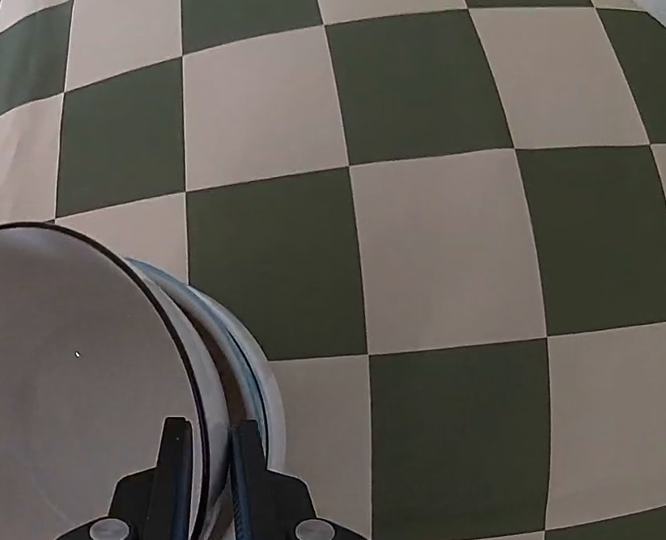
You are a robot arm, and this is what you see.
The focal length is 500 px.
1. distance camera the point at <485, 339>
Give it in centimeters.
About 19.7 centimetres.
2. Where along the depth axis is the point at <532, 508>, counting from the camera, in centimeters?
About 18.0 centimetres.
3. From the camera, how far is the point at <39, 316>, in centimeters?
About 12.8 centimetres.
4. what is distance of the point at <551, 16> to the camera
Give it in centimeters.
About 22.1 centimetres.
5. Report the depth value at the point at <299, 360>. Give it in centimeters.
About 20.3 centimetres.
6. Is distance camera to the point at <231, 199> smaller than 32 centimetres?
Yes.
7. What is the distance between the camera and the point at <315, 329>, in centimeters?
About 20.5 centimetres.
